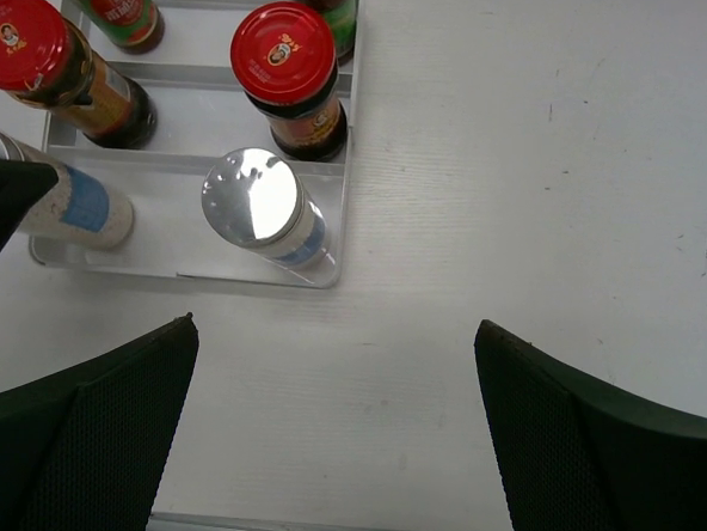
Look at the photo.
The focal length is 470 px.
In terms of distance to the camera, between the surface at [419, 36] and the red-lidded jar at [284, 49] the larger belongs to the surface at [419, 36].
Looking through the camera, the surface at [541, 135] is about 16 inches away.
From the look of it, the surface at [576, 250] is 16 inches from the camera.
The range from the camera to the surface at [174, 127] is 17 inches.
